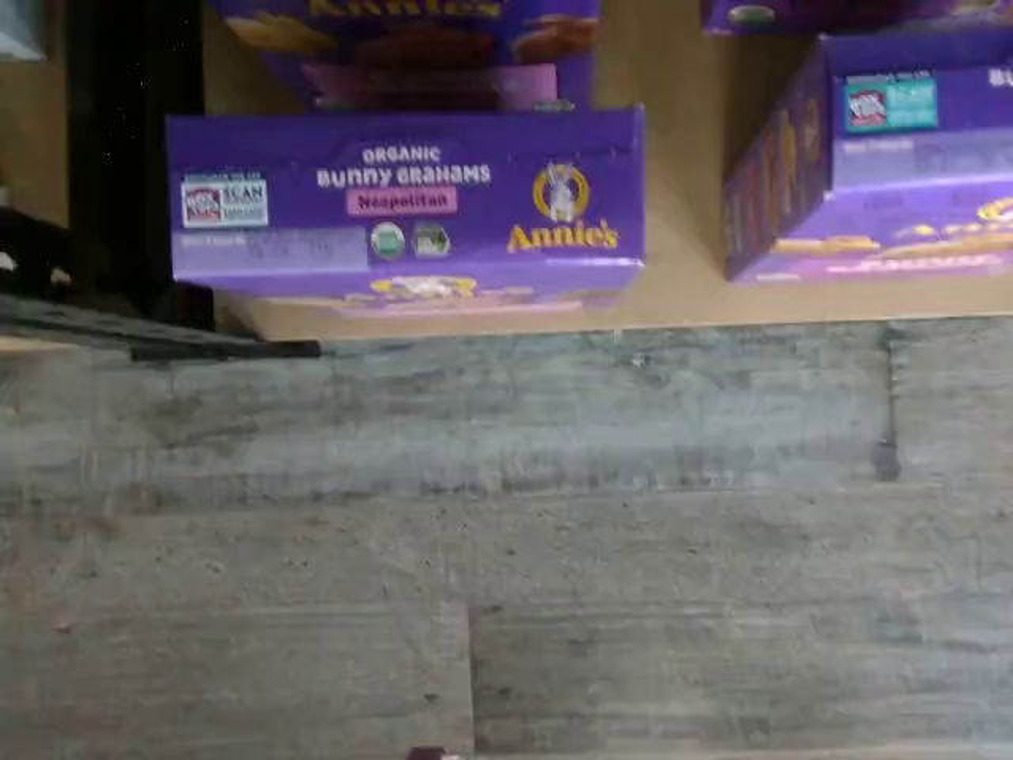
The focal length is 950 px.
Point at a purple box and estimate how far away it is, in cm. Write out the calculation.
Pixel: (413, 212)
Edges: (171, 216), (644, 207)
Span in the image = √((644 - 171)² + (216 - 207)²) = 473 px
True span ≈ 13.5 cm
Distance from the camera = focal length · true span / span in the image = 950 · 13.5 / 473 = 27.1 cm
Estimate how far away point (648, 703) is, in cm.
53.1
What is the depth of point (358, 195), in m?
0.272
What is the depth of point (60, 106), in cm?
48.6
